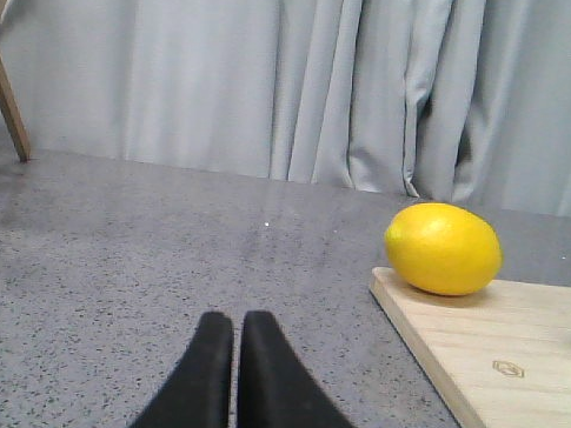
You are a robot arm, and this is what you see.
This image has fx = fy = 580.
Input: how far till the fingertips are even with the lemon
a) 0.25 m
b) 0.10 m
c) 0.16 m
d) 0.39 m
Output: a)
Input: If you want to line up with the lemon, is it a left or a right move?
a) right
b) left
Output: a)
